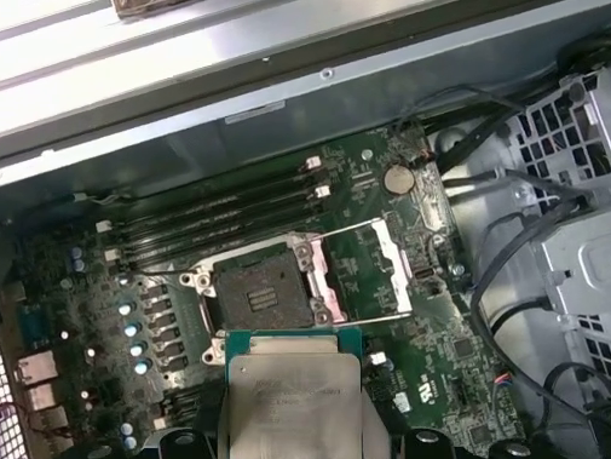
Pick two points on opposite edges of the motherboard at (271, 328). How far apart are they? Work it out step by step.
Physical size ≈ 30.1 cm
Edges: (22, 388), (470, 282)
Apparent size = sqrt((470 - 22)^2 + (388 - 282)^2) = 460 px
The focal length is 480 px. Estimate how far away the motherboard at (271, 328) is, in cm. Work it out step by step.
Depth = focal length * physical size / apparent size = 480 * 30.1 / 460 = 31.4 cm
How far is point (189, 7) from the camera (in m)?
0.37
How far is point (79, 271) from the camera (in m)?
0.33
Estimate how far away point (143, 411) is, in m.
0.33
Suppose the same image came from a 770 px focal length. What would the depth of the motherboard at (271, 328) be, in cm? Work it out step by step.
Depth = focal length * physical size / apparent size = 770 * 30.1 / 460 = 50.4 cm
